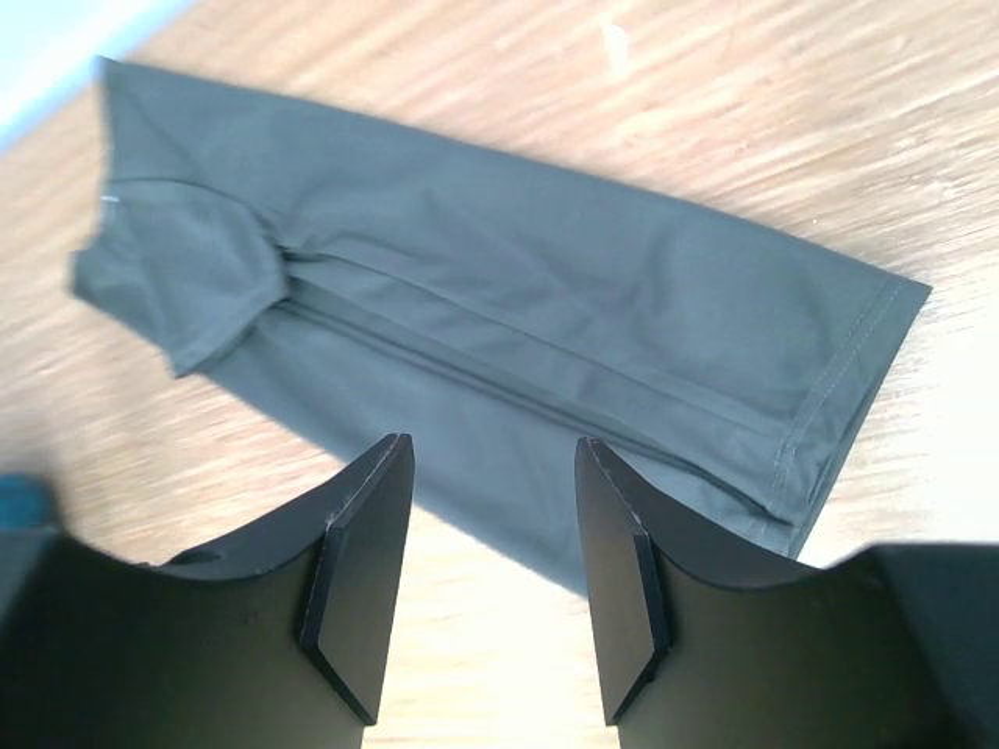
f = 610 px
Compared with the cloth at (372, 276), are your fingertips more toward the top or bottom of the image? The fingertips are closer to the bottom edge than the cloth at (372, 276).
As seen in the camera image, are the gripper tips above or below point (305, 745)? The gripper tips appear above point (305, 745) in the camera image.
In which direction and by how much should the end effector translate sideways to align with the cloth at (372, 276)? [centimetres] I need to move sideways to line up with the cloth at (372, 276), and the move is 8.5 cm to the left.
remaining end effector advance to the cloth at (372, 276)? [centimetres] Along the tool axis, the cloth at (372, 276) sits beyond the tool tip by 22.8 cm.
